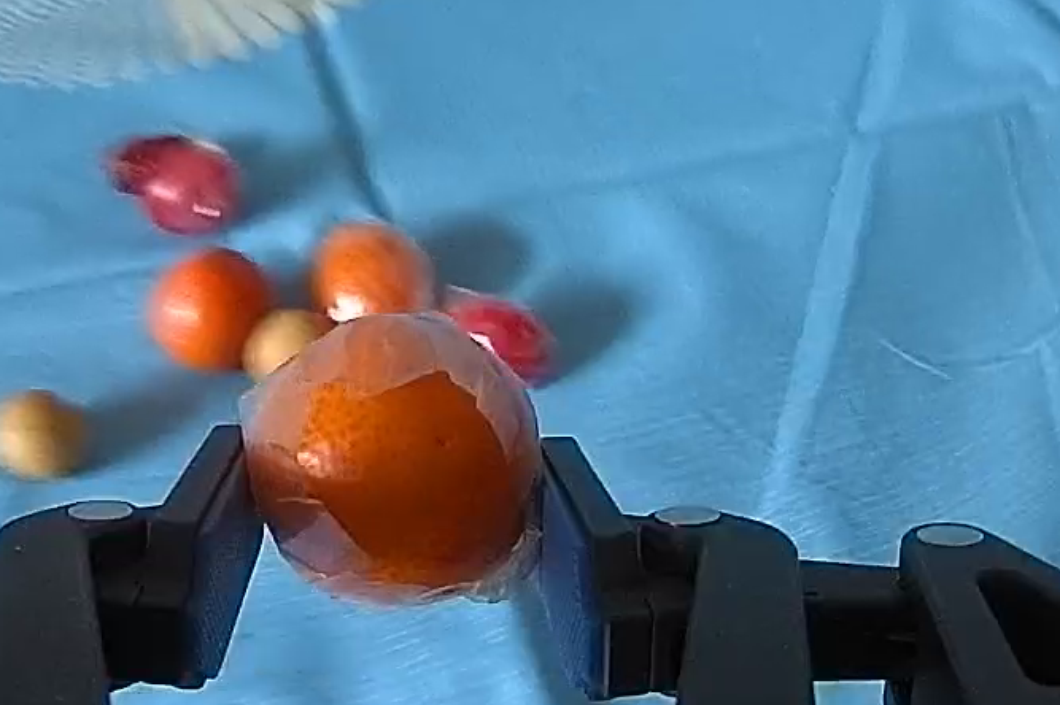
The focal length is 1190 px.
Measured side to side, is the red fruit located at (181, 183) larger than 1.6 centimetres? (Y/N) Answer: Y.
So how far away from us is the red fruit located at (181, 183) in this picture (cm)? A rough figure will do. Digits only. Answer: 38
